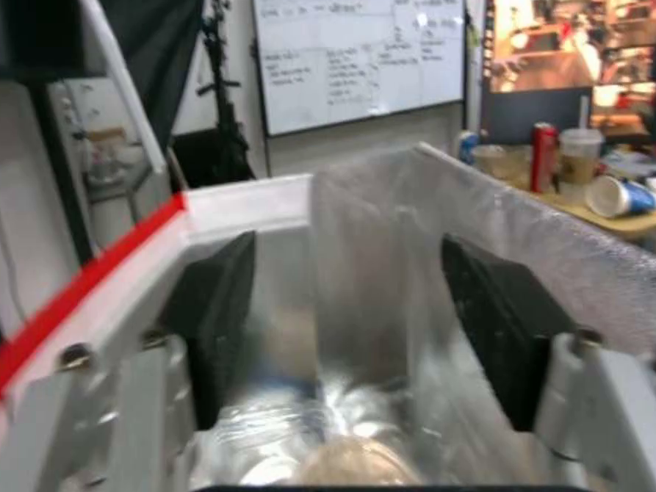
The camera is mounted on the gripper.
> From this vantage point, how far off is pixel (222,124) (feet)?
It's roughly 5.5 feet from the lens.
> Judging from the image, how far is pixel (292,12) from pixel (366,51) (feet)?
~1.7 feet
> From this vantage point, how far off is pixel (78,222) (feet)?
Approximately 3.7 feet.
